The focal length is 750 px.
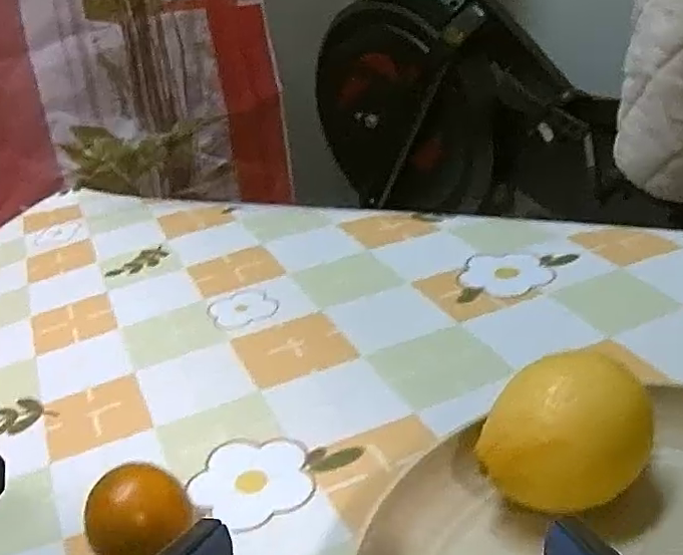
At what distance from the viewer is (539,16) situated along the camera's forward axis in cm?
136.3

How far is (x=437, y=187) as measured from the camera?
136.0 centimetres

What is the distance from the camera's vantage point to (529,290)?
410 millimetres

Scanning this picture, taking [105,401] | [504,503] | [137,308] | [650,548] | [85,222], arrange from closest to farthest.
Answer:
[650,548] → [504,503] → [105,401] → [137,308] → [85,222]

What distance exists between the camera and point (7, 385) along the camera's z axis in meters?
0.40

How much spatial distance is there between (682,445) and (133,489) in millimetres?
208

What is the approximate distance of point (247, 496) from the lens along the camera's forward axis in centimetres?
29.8

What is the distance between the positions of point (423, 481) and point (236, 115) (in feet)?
3.25

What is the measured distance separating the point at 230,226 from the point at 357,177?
0.99 metres

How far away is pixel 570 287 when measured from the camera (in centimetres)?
40.6

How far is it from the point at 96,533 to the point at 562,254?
1.021ft

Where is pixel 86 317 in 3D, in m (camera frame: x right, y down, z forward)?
(-0.162, 0.023, 0.457)

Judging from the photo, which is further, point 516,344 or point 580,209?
point 580,209

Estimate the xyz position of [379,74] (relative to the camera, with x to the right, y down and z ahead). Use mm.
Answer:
(66, -372, 1342)

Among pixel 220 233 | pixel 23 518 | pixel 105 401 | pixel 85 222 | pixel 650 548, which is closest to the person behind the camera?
pixel 650 548

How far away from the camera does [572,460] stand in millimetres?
231

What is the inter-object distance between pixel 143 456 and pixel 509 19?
3.278 ft

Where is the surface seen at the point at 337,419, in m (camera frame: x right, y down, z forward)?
(-0.002, 0.063, 0.334)

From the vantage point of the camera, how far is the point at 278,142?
123.6 cm

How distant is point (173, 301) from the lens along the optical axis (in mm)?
455

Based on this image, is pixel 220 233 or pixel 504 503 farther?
pixel 220 233

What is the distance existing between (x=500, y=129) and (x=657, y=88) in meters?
0.52

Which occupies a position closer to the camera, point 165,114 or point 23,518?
point 23,518
